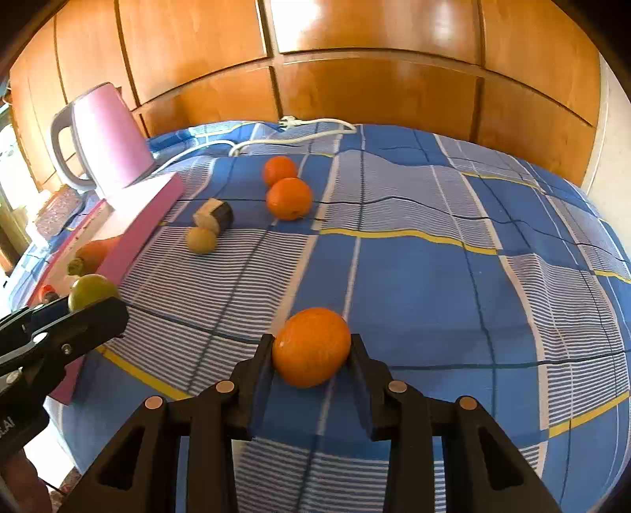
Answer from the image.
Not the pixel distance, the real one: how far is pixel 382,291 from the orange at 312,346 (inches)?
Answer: 3.0
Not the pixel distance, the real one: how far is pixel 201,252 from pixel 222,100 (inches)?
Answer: 16.3
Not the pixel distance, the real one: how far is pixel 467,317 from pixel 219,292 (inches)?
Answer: 6.8
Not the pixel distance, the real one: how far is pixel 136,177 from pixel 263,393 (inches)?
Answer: 18.3
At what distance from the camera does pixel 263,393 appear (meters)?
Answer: 0.086
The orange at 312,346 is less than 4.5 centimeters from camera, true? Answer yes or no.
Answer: No
